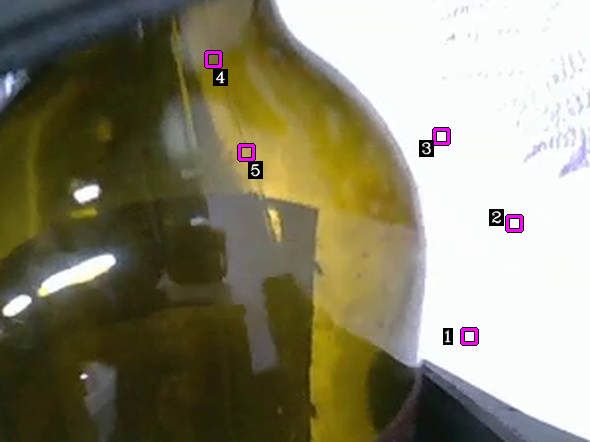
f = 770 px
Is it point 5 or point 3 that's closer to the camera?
Comparing how far point 5 and point 3 are from the camera, the nearer is point 5.
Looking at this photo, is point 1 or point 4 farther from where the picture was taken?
Of point 1 and point 4, the one sitting further away is point 1.
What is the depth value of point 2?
Along the camera's viewing axis, point 2 is 16 inches out.
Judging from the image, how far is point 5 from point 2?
Going straight from point 5 to point 2 covers 13 inches.
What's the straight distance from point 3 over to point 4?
Point 3 and point 4 sit about 14 inches from each other.
